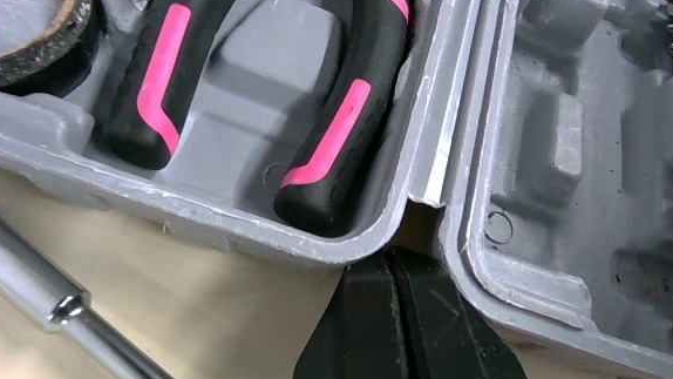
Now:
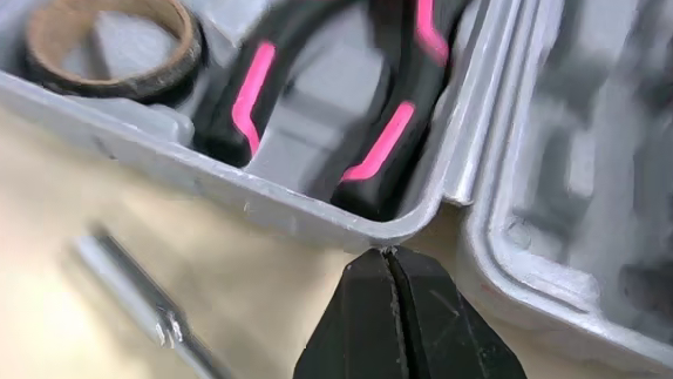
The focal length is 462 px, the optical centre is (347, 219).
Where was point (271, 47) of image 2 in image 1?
[185, 10]
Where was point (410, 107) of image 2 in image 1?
[367, 84]
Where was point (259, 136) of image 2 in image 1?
[178, 128]
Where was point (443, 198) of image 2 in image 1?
[409, 202]
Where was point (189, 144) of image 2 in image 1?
[84, 147]
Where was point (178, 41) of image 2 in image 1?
[61, 0]
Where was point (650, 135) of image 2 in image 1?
[641, 95]
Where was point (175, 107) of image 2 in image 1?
[61, 94]
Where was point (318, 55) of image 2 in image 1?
[248, 15]
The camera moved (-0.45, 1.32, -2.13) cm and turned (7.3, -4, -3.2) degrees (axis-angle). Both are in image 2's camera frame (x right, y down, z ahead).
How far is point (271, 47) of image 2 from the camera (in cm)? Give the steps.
Match in image 1: (185, 10)
Lens distortion: small
Corrected for the turn = (185, 10) rotated by (-7.3, 4, 3.2) degrees = (237, 74)
Parallax in x = 237 - 271 = -34 px
Pixels from centre = 237 - 347 = -110 px
Depth = (focal length * move right - pixels from centre * move ahead) / parallax = (462 * (-0.45) - (-110) * (-2.13)) / (-34) = (-207.9 - 234.3) / (-34) = -442.2 / (-34) = 13.0 cm
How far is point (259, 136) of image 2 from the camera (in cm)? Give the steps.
Match in image 1: (178, 128)
Lens distortion: small
Corrected for the turn = (178, 128) rotated by (-7.3, 4, 3.2) degrees = (220, 181)
Parallax in y = 181 - 136 = 45 px
Pixels from centre = 181 - 219 = -38 px
Depth = (focal length * move down - pixels from centre * move ahead) / parallax = (462 * 1.32 - (-38) * (-2.13)) / 45 = (609.84 - 80.94) / 45 = 528.9 / 45 = 11.8 cm
